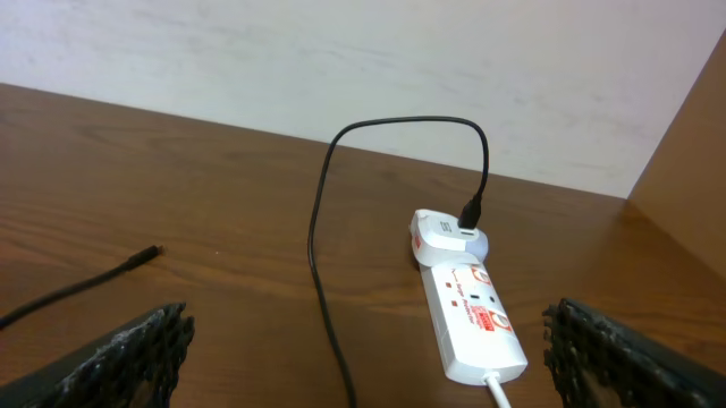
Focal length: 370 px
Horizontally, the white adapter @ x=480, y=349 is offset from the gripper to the right.
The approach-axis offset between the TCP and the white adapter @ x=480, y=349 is 5.5 inches.
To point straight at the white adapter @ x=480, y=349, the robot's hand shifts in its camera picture down.
